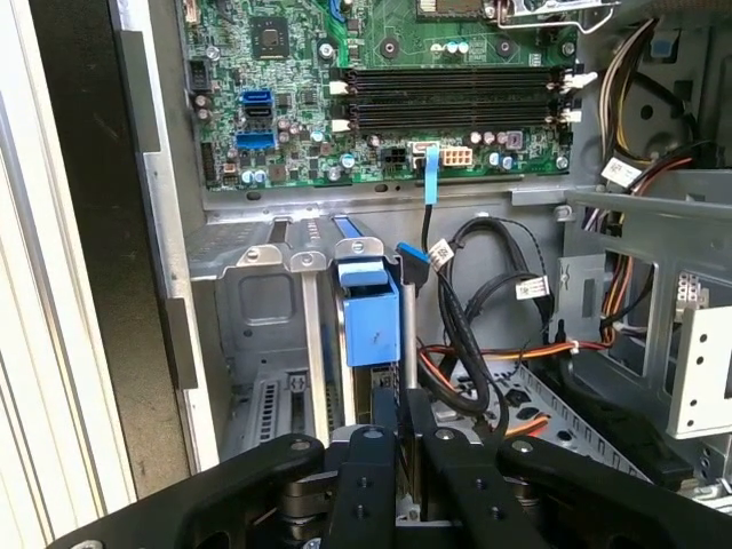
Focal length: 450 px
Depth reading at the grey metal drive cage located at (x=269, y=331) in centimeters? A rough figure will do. 32
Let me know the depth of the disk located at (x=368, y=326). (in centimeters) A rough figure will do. 17
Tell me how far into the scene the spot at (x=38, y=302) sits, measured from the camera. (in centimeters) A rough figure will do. 30
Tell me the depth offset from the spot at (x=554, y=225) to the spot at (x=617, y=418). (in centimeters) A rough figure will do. -8
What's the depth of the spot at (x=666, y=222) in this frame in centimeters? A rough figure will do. 24
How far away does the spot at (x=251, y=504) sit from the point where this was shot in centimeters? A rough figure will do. 10
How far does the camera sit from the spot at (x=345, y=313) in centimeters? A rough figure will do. 16
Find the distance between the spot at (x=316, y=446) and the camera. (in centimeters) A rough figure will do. 11
